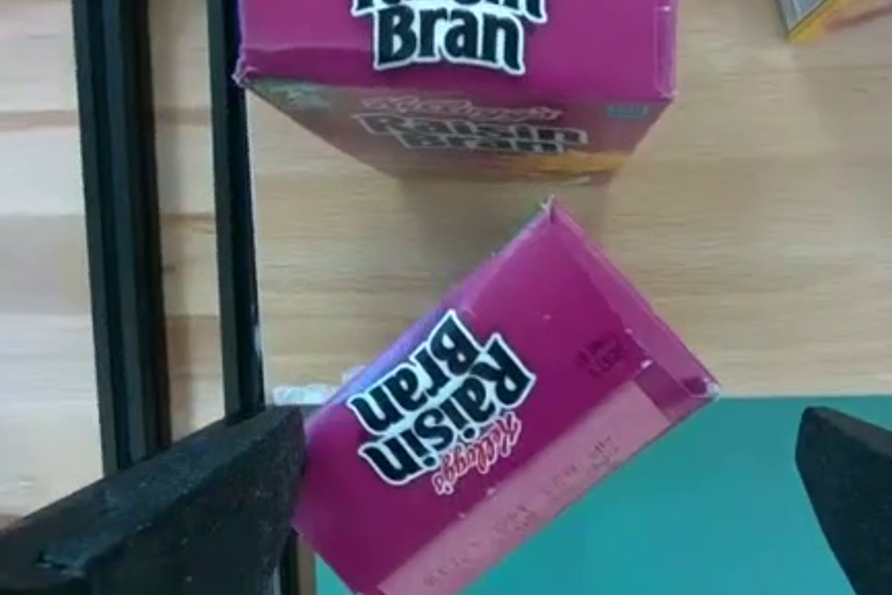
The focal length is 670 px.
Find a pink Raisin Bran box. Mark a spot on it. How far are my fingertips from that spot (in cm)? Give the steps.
Where the fingertips would meet: pixel (555, 436), depth ≈ 11.0 cm
Pink Raisin Bran box: pixel (540, 375), depth ≈ 10.5 cm
Ahead = object depth − fingertip depth = 10.5 − 11.0 = -0.5 cm
Right of the fingertips ≈ -0.3 cm
Down from the fingertips ≈ -1.0 cm
Total distance = √(ahead² + right² + down²) = √((-0.5)² + (-0.3)² + (-1.0)²) = 1.2 cm
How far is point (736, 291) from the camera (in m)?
0.226
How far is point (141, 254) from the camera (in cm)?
27.6
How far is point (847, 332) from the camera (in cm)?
22.4
